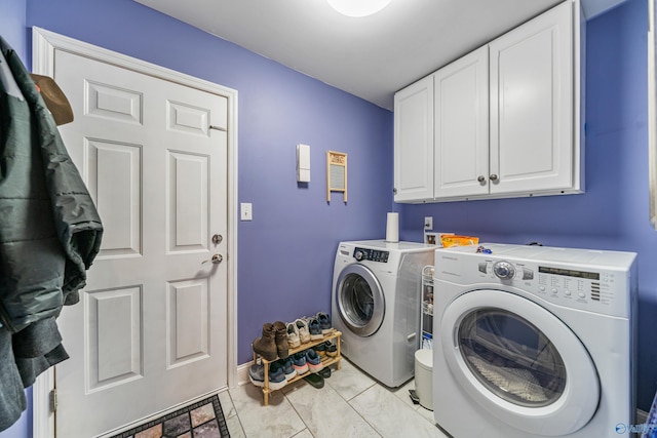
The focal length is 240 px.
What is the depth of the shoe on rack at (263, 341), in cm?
152.6
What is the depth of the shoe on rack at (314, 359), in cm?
164.2
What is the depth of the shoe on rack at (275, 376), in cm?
148.9
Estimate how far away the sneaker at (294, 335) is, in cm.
161.0
